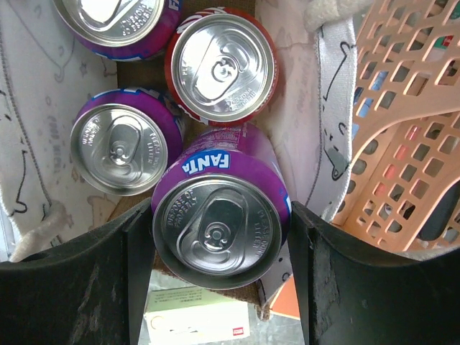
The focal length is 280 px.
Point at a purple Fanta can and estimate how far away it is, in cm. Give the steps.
Pixel: (126, 136)
Edges: (119, 194), (134, 88)
Apparent size = sqrt((134 - 119)^2 + (194 - 88)^2) = 107 px
Physical size ≈ 6.3 cm
Distance = focal length * physical size / apparent size = 280 * 6.3 / 107 = 16.5 cm
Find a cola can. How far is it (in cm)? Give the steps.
Pixel: (221, 64)
Edges: (165, 66), (277, 66)
Apparent size = 277 - 165 = 112 px
Physical size ≈ 6.0 cm
Distance = focal length * physical size / apparent size = 280 * 6.0 / 112 = 15.0 cm
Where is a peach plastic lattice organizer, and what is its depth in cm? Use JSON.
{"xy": [406, 118], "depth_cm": 16.1}
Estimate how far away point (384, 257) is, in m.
0.073
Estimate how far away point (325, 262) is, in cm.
8.8
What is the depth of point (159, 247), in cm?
12.1
